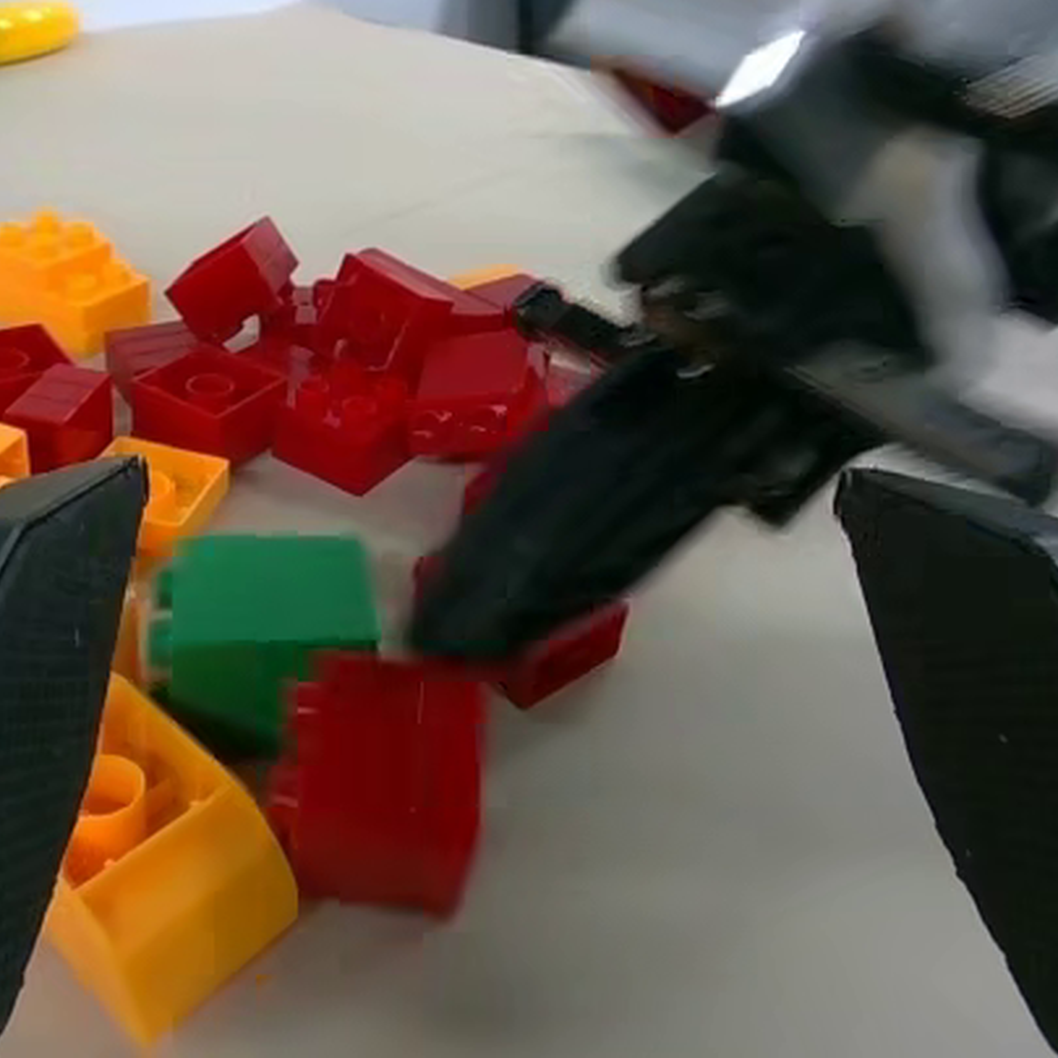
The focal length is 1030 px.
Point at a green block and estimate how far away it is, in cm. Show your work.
Position in the image: (252, 617)
Endpoints: (149, 640), (377, 645)
Size in the image = √((377 - 149)² + (645 - 640)²) = 228 px
Actual size ≈ 4.1 cm
Distance from the camera = focal length · actual size / size in the image = 1030 · 4.1 / 228 = 18.5 cm
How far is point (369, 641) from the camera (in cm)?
19.0
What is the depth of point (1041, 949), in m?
0.071
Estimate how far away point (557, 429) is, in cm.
17.9
